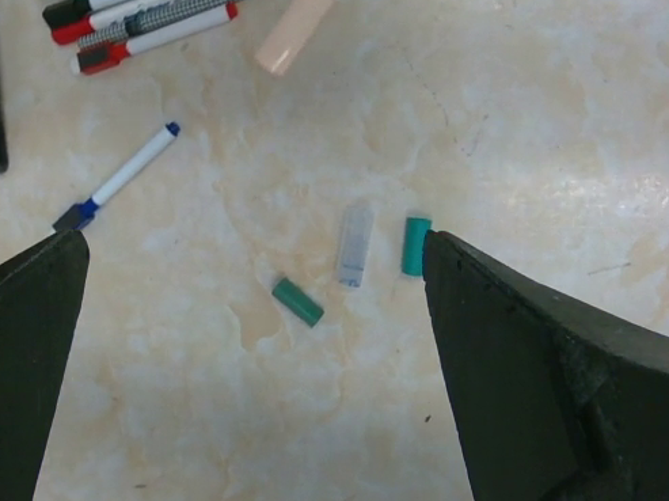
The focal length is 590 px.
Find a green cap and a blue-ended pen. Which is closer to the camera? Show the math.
Green cap: pixel (288, 293), depth ≈ 33.0 cm
Blue-ended pen: pixel (76, 216), depth ≈ 36.6 cm
Depths: 33.0 < 36.6
Closer: green cap
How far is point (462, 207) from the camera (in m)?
0.311
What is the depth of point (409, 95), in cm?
31.9
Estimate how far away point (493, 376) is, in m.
0.107
